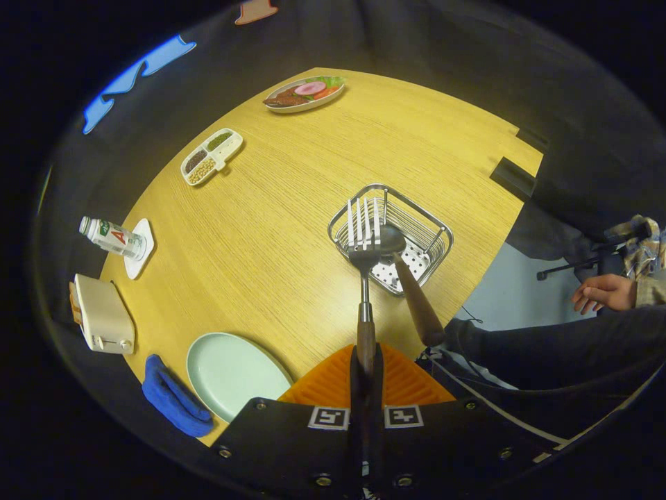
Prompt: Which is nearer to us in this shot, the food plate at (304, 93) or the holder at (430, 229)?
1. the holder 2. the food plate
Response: 1

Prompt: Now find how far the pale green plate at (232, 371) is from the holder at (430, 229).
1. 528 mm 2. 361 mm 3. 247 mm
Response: 2

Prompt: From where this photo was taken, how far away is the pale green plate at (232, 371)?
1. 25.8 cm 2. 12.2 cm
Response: 1

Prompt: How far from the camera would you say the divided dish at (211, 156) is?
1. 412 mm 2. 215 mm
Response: 1

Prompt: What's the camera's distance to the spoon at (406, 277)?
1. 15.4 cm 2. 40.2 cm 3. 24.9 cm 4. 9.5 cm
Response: 1

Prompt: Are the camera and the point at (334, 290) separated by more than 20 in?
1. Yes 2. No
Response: 2

